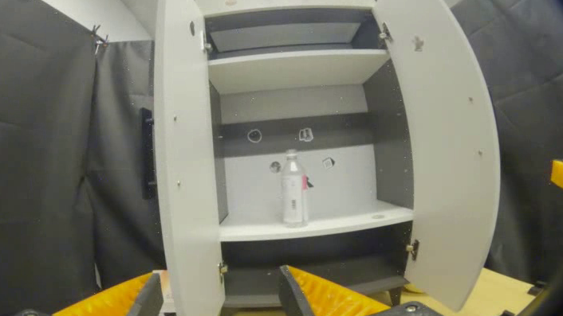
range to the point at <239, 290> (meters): 0.587
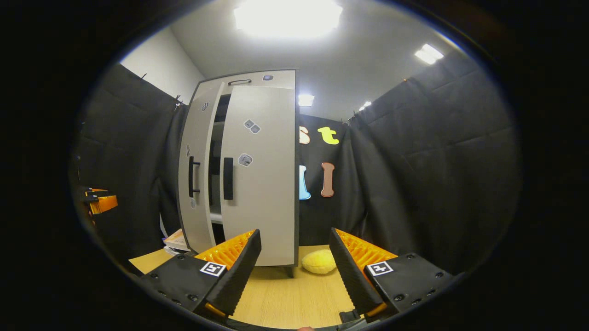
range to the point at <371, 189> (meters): 1.030
